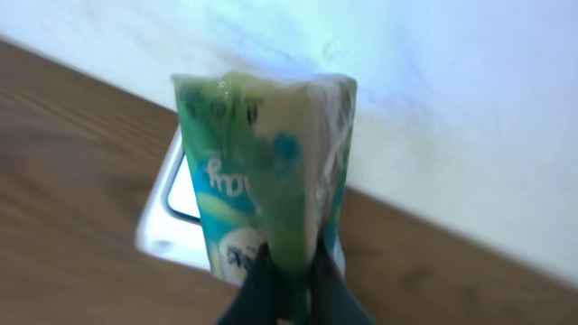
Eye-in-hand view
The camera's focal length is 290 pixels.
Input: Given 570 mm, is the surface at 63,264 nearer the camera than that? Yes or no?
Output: yes
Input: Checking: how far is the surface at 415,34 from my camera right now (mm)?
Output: 199 mm
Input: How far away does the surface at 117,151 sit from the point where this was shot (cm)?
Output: 29.1 cm
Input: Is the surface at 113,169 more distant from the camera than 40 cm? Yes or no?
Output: no
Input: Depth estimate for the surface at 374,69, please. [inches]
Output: 8.9 in
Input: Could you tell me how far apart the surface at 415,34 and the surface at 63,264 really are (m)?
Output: 0.322 m
